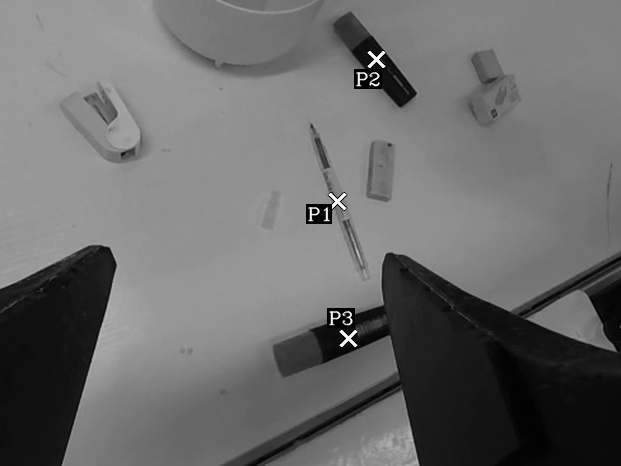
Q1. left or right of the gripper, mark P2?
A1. right

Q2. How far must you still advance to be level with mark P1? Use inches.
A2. 7.8

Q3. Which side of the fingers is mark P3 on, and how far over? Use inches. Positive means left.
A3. -2.8

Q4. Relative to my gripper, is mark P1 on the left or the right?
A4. right

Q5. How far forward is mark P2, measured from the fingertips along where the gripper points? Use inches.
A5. 13.0

